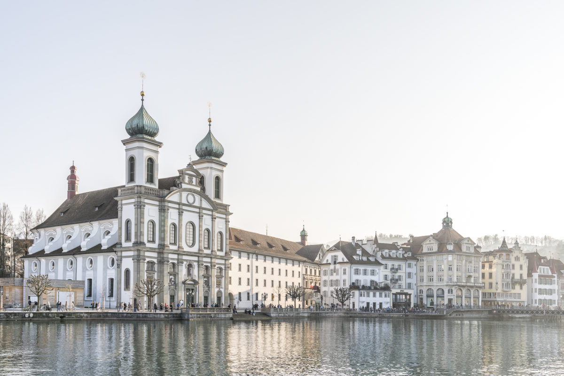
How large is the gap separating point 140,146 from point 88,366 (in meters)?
49.9

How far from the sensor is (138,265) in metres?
74.7

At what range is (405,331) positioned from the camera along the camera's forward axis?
195 ft

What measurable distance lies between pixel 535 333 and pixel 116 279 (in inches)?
1772

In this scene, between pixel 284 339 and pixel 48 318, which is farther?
pixel 48 318

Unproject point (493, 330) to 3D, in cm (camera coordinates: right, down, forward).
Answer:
(2095, 1411, 6550)

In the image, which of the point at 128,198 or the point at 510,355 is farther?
the point at 128,198

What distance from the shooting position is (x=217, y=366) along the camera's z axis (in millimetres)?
32406

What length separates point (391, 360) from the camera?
36375 millimetres

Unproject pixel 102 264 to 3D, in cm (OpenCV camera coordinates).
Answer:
(-2132, 906, 7850)

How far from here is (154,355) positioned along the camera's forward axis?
3584 centimetres

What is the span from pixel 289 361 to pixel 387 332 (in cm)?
2524

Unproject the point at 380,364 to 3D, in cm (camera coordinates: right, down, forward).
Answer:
(515, 921, 3447)

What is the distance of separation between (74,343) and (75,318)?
2156 cm

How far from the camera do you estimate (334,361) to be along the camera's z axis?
1407 inches

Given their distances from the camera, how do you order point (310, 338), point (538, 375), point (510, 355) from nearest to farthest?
point (538, 375) → point (510, 355) → point (310, 338)

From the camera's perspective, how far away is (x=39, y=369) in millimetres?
30188

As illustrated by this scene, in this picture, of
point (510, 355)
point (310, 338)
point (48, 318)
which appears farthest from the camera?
point (48, 318)

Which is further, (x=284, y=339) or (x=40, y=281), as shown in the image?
(x=40, y=281)

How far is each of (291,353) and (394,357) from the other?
19.5ft

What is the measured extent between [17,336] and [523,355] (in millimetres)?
32718

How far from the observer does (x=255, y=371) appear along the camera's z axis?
1226 inches

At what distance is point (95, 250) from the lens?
79.6m
